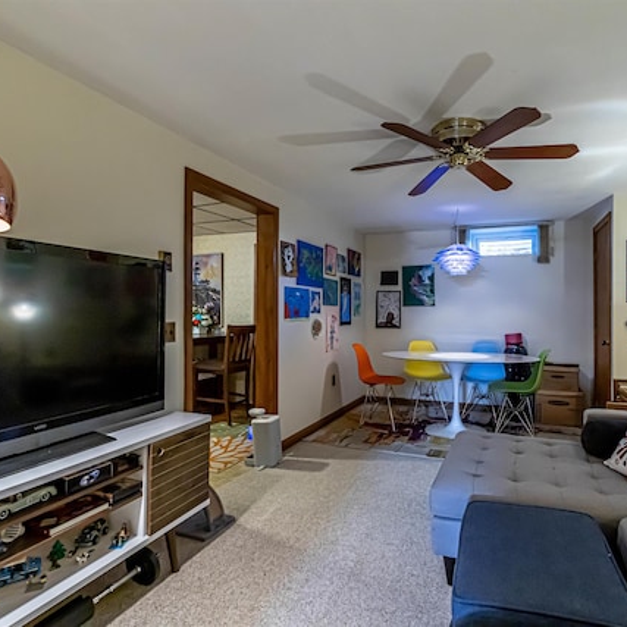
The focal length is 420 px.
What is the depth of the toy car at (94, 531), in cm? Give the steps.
Endpoints: (77, 548), (106, 519)
Physical size ≈ 16.9 cm
Size in the image = √((106 - 77)² + (548 - 519)²) = 41 px
Depth = focal length × physical size / size in the image = 420 × 16.9 / 41 = 173.1 cm
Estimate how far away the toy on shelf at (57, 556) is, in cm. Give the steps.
Endpoints: (62, 543), (50, 568)
Physical size ≈ 10.7 cm
Size in the image = √((62 - 50)² + (568 - 543)²) = 28 px
Depth = focal length × physical size / size in the image = 420 × 10.7 / 28 = 160.5 cm
